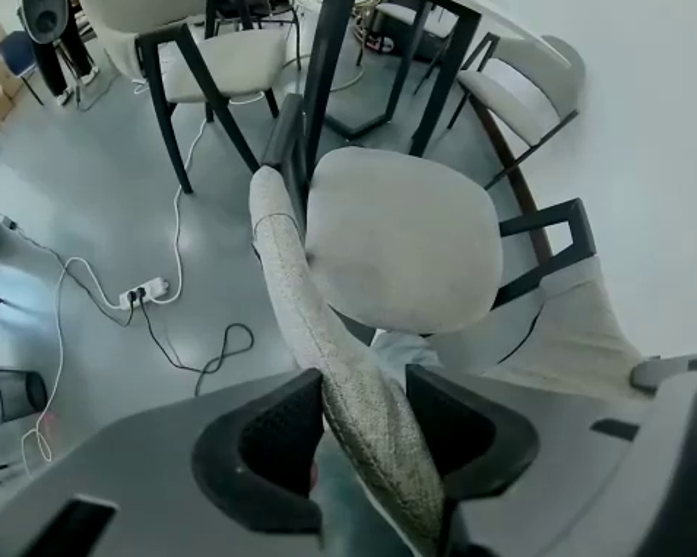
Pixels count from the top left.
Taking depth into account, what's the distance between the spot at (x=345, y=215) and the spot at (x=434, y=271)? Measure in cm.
roughly 16.1 centimetres
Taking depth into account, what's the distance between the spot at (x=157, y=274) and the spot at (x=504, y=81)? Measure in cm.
roughly 177.9 centimetres
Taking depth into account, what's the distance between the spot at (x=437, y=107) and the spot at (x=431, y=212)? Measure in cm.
roughly 47.5 centimetres
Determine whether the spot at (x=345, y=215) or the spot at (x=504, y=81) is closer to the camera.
the spot at (x=345, y=215)
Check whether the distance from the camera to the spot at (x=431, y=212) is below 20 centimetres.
no
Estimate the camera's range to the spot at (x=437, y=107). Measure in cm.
roughly 53.4 centimetres
